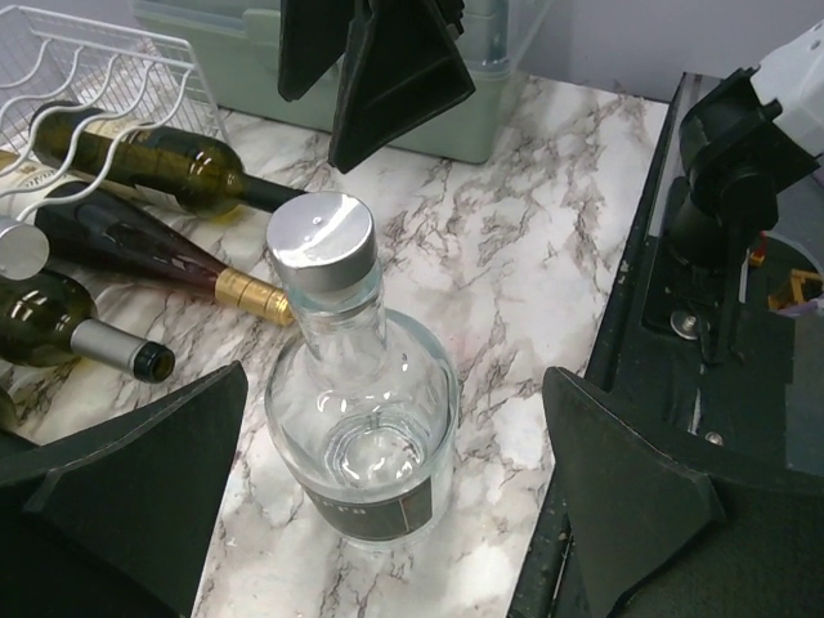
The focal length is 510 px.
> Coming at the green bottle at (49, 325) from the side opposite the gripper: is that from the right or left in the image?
Left
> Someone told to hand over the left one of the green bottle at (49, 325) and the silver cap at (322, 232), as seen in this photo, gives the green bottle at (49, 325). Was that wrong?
No
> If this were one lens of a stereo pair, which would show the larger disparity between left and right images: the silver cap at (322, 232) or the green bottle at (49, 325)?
The silver cap
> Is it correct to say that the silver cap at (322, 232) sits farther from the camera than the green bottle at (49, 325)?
No
